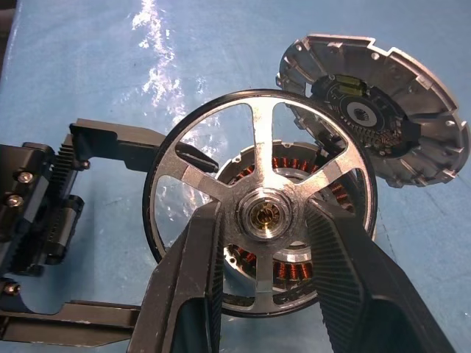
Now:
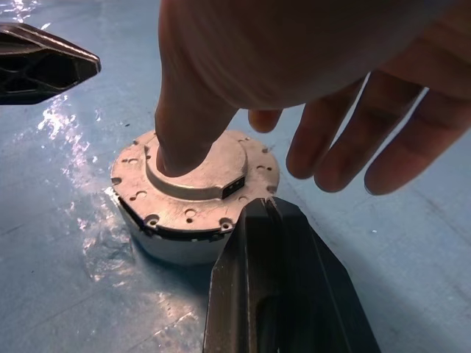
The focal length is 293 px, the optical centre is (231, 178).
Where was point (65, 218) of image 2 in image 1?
[157, 204]
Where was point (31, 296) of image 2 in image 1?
[122, 275]
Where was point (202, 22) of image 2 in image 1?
moved
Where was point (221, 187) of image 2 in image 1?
moved
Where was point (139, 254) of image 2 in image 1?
hidden
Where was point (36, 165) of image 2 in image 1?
hidden
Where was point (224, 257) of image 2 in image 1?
on the gripper
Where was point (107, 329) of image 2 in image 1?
hidden
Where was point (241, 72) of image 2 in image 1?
moved
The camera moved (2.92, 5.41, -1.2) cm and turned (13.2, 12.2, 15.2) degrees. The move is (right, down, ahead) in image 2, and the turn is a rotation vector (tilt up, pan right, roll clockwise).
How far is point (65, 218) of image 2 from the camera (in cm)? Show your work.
Match in image 1: (157, 204)
Lens distortion: small
Without the rotation = (157, 204) rotated by (-13.2, -12.2, -15.2) degrees = (100, 310)
Shift in y = 310 − 218 = 92 px
Pixels from centre = 310 − 178 = 132 px
Depth = (focal length × move down − pixels from centre × move ahead) / shift = (293 × 5.41 − 132 × (-1.2)) / 92 = (1585.13 − (-158.4)) / 92 = 1743.53 / 92 = 19.0 cm
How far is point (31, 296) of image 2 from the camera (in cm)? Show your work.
Match in image 1: (122, 275)
Lens distortion: small
Without the rotation = (122, 275) rotated by (-13.2, -12.2, -15.2) degrees = (72, 416)
Shift in y = 416 − 296 = 120 px
Pixels from centre = 416 − 178 = 238 px
Depth = (focal length × move down − pixels from centre × move ahead) / shift = (293 × 5.41 − 238 × (-1.2)) / 120 = (1585.13 − (-285.6)) / 120 = 1870.73 / 120 = 15.6 cm
